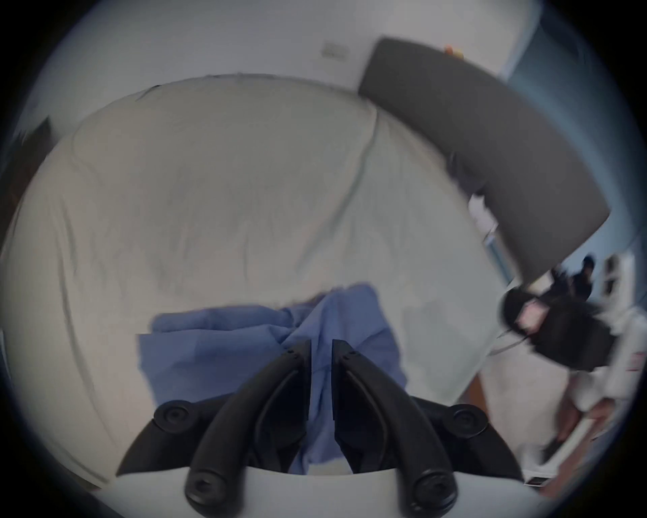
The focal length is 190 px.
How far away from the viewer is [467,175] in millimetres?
569

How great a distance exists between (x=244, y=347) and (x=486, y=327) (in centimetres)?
42.4

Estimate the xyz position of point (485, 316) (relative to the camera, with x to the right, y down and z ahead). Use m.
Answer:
(0.333, 0.116, 0.293)

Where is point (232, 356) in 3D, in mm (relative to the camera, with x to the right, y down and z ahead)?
(-81, 85, 144)

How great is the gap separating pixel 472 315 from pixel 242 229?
40.4 centimetres

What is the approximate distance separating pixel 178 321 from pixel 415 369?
27.1 cm

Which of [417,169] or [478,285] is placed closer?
[478,285]

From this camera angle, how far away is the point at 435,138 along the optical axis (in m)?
0.670

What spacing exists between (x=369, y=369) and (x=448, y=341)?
0.246 meters

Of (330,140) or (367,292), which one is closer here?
(367,292)

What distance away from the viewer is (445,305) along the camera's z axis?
0.264 metres

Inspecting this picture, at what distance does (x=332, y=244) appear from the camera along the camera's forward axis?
242 millimetres

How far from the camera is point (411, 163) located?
1.513 ft

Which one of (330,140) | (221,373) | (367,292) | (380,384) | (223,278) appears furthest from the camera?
(330,140)

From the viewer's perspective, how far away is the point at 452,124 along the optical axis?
0.568 meters

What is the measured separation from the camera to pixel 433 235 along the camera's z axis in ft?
1.088

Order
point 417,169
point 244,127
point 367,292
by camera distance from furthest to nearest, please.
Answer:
point 417,169, point 244,127, point 367,292

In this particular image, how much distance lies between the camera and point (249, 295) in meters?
0.181

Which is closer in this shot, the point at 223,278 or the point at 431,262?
the point at 223,278

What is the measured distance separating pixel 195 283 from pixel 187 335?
2.16 inches

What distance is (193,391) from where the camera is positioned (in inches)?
4.59

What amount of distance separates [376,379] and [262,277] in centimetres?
15.8

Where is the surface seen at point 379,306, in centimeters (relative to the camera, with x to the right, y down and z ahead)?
(6.5, 5.5, 21.5)
